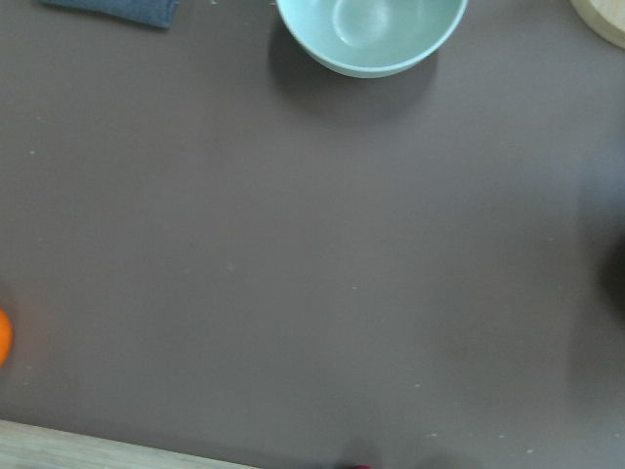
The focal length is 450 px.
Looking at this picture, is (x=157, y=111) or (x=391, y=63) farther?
(x=157, y=111)

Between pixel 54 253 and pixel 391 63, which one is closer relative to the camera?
pixel 391 63

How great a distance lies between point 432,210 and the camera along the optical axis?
35.7cm

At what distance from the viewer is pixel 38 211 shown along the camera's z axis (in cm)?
37.0

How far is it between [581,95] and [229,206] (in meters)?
0.29

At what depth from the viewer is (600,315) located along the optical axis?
1.140ft

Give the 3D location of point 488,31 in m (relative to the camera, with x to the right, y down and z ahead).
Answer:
(0.140, -0.161, 0.361)

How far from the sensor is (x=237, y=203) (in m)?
0.36

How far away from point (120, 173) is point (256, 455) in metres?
0.25

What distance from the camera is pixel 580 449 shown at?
344 millimetres

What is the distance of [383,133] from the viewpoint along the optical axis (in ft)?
1.18

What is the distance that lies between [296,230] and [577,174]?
22.5 cm

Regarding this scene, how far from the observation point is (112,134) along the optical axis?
370 millimetres

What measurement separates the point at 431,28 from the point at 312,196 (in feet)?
0.50

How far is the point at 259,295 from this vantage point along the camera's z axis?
0.36m

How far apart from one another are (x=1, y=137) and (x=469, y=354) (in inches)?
16.49

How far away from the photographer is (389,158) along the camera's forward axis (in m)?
0.36

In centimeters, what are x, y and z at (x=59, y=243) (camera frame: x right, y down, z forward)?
(-20.8, 0.9, 36.8)

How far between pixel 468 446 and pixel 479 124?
25.1 cm

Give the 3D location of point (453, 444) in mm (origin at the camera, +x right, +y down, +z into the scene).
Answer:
(108, 163, 348)
